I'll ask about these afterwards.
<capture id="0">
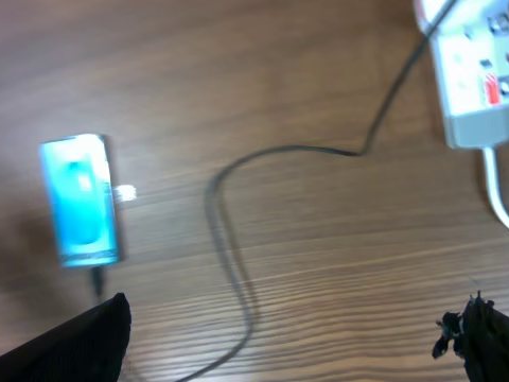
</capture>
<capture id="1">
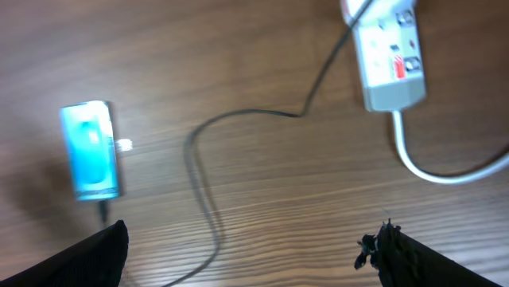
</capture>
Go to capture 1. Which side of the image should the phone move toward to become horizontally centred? Right
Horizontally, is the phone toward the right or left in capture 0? Left
